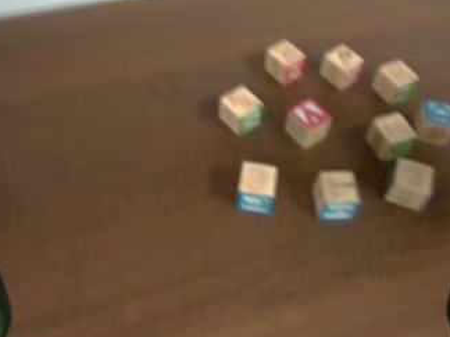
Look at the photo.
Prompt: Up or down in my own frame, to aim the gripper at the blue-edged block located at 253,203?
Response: It's down.

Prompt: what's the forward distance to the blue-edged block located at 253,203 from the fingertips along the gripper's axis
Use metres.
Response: Still 0.250 metres.

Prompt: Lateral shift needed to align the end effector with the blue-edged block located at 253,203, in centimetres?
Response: 1.9 centimetres right.

